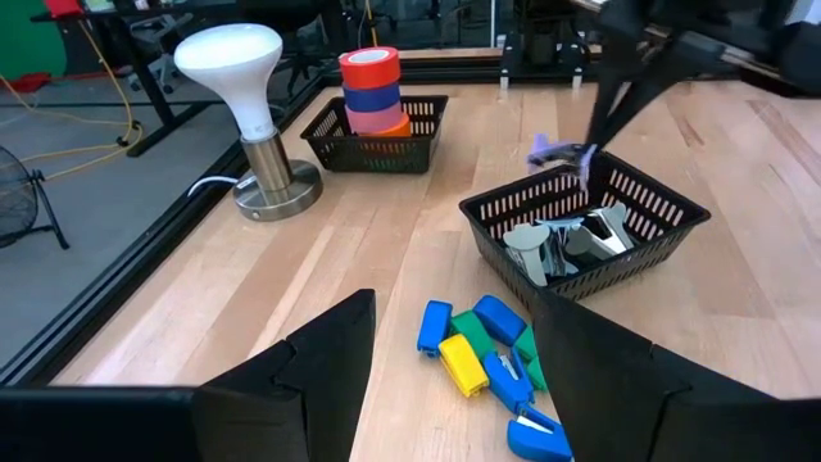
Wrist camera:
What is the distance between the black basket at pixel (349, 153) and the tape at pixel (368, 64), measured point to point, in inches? 4.0
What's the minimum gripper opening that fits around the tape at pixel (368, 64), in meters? 0.061
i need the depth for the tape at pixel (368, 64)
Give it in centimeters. 42.6
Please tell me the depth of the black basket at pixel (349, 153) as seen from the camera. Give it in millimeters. 484
